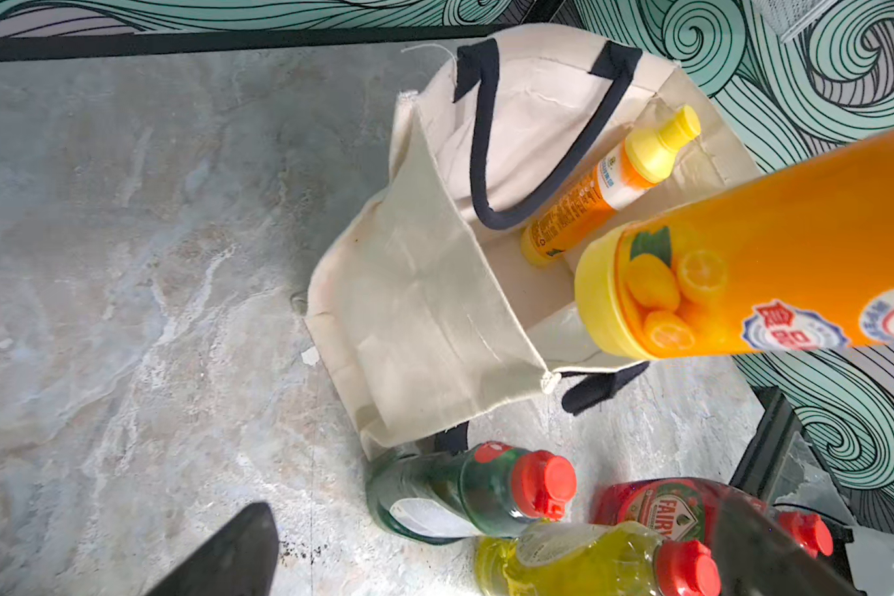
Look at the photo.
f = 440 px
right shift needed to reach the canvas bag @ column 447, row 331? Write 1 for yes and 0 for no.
0

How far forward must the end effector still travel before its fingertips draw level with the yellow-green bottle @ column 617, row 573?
10 cm

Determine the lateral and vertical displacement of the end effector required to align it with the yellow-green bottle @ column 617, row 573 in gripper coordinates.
Right 8 cm / down 20 cm

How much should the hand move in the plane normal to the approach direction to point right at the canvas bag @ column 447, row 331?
Left 2 cm / down 4 cm

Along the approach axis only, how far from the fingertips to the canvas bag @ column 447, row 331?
13 cm

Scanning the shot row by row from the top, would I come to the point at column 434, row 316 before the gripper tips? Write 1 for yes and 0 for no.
1

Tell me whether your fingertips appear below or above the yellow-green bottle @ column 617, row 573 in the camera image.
Above

